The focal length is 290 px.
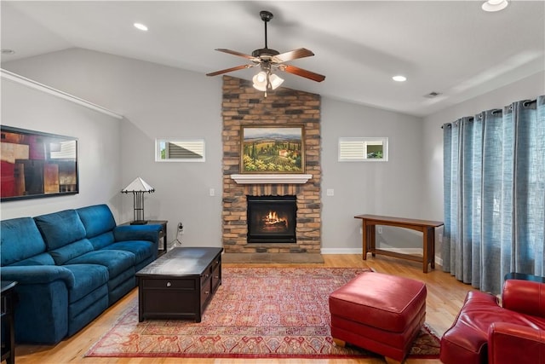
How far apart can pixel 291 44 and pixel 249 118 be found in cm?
201

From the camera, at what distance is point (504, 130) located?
3.11 metres

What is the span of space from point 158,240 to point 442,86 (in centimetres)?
442

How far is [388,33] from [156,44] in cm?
323

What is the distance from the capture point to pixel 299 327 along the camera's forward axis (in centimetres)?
271

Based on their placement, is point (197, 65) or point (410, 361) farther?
point (197, 65)

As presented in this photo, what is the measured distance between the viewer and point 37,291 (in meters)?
2.33

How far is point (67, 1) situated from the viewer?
3385mm

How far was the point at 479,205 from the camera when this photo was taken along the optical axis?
357 cm

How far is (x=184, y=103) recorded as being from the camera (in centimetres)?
526

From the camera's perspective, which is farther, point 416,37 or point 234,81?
point 234,81

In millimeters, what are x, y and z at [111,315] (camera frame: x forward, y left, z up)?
(3014, 1672, -1386)

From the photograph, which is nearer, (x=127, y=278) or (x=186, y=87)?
(x=127, y=278)

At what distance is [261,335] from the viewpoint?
2.58m

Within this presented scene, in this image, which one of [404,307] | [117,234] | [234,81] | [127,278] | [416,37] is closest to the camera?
[404,307]

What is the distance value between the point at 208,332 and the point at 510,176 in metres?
3.39

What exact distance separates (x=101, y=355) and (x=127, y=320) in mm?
564

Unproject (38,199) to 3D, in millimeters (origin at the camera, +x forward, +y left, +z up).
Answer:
(3445, 2769, -202)

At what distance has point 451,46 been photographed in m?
2.65

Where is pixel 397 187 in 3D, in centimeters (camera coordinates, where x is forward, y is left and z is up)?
(525, -225, -11)

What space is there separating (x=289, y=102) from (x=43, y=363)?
4.59 metres

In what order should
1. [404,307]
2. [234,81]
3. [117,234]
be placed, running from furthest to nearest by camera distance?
1. [234,81]
2. [117,234]
3. [404,307]

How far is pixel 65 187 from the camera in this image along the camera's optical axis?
3.85 metres
